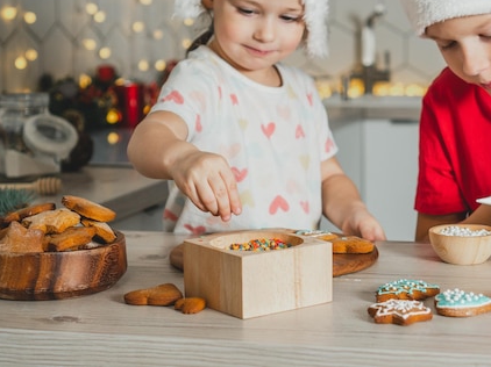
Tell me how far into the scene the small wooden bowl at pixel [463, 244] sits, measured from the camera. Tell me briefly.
I'd say 1.61 m.
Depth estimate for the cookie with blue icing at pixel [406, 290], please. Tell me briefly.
It's about 1.47 m away.
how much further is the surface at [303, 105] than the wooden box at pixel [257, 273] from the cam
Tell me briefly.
0.83 m.
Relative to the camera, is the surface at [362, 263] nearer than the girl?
yes
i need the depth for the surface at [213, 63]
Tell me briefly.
Around 2.12 m.
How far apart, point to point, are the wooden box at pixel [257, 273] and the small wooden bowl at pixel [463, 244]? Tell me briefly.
Best guess: 0.31 m.
